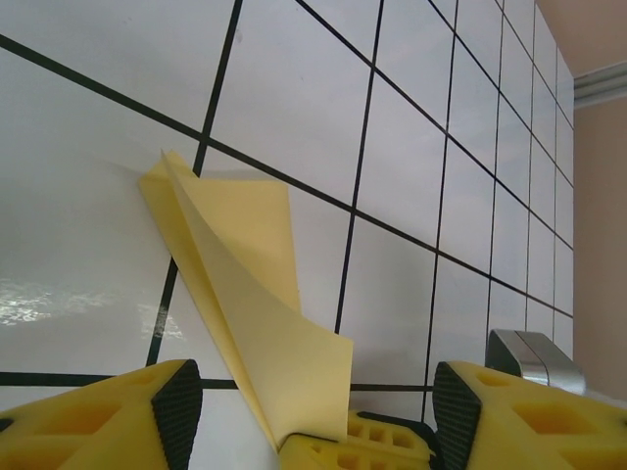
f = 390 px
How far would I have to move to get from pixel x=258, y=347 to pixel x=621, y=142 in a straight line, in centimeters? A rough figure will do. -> 72 cm
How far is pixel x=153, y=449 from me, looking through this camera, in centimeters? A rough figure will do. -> 7 cm
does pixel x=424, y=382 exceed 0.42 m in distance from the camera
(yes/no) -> no
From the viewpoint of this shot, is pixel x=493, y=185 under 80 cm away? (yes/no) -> yes
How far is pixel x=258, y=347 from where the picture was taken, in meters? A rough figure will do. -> 0.16 m
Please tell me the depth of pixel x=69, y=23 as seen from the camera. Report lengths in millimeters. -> 133 mm
